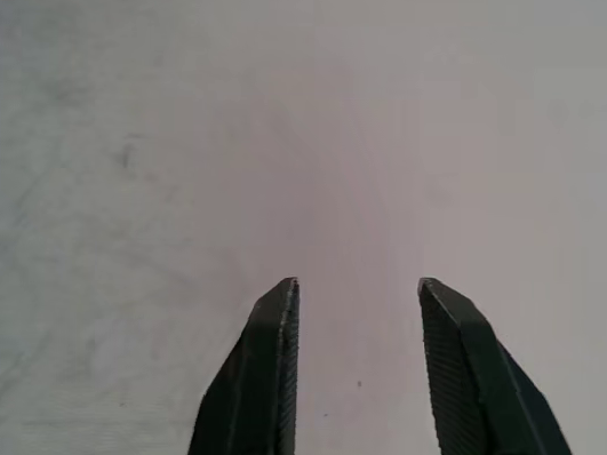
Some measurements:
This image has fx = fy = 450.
> What's the distance from my viewpoint to the spot at pixel (70,344)?
12.6cm
> Looking at this photo, what's the depth of the spot at pixel (204,450)?
6.3cm
> Range to the spot at pixel (242,438)?
6.2cm
> The spot at pixel (263,412) is less than 12cm from camera, true?
yes
